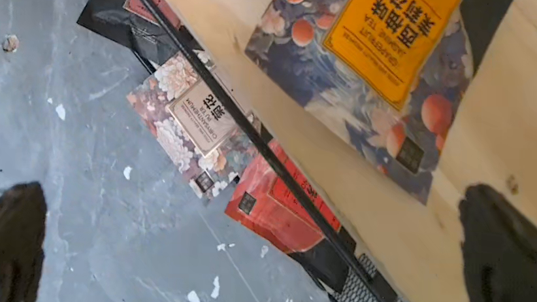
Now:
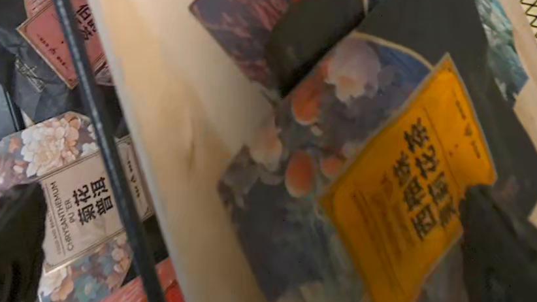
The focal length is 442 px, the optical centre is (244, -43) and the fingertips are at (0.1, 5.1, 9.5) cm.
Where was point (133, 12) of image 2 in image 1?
out of view
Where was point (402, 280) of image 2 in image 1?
[399, 74]
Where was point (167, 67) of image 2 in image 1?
out of view
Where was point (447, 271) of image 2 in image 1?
[437, 61]
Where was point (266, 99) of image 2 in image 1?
out of view
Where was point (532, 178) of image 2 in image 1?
out of view
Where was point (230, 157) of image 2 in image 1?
[250, 35]
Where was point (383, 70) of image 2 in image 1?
out of view
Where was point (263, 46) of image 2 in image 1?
out of view
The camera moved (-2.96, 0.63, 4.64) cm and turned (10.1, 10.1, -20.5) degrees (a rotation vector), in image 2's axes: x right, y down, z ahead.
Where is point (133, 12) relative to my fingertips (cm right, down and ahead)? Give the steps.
Match in image 1: out of view, so can't triangulate
Depth: about 9.2 cm
Right of the camera = (x - centre x) * depth / focal length = (133 - 244) * 9.2 / 442 = -2.3 cm
Down from the camera = (y - centre y) * depth / focal length = (12 - (-43)) * 9.2 / 442 = 1.1 cm
From the fingertips = (right, down, depth) - fingertips = (-2.3, 1.1, 9.2) - (0.1, 5.1, 9.5) = (-2.4, -4.0, -0.3) cm
Between the fingers? no
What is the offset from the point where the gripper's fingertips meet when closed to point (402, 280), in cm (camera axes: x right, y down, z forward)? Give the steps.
Match in image 1: (399, 74)
Lens distortion: small
Corrected for the turn = (399, 74) rotated by (-10.1, -10.1, 20.5) degrees = (259, 191)
Parallax in x = 259 - 402 = -143 px
Pixels from centre = 259 - 244 = 15 px
Depth = (focal length * move right - pixels from centre * move ahead) / parallax = (442 * (-2.96) - 15 * 4.64) / (-143) = (-1308.32 - 69.6) / (-143) = -1377.92 / (-143) = 9.6 cm
Right of the camera: about 3.4 cm
Down from the camera: about 6.6 cm
From the fingertips = (right, down, depth) - fingertips = (3.4, 6.6, 9.6) - (0.1, 5.1, 9.5) = (3.3, 1.5, 0.1) cm
Between the fingers? maybe
